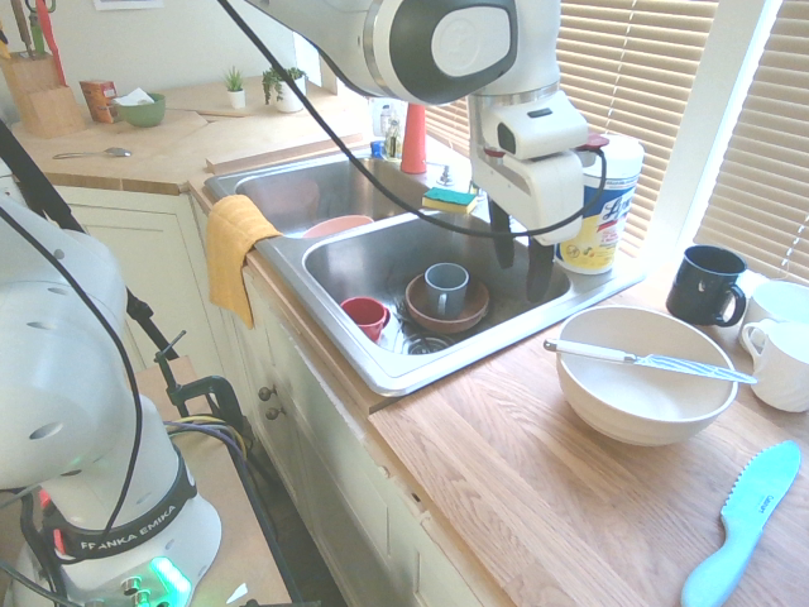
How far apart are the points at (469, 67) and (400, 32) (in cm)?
5.9
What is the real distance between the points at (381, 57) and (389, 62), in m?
0.013
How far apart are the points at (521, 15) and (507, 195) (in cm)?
16.9
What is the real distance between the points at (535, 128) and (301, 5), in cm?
22.2
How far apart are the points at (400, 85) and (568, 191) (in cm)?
17.0
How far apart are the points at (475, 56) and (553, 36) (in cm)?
9.4
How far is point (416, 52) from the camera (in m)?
0.367
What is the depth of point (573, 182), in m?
0.432
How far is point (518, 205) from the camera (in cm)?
49.1
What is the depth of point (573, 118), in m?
0.426
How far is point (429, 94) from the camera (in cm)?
39.0
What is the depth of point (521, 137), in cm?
41.7
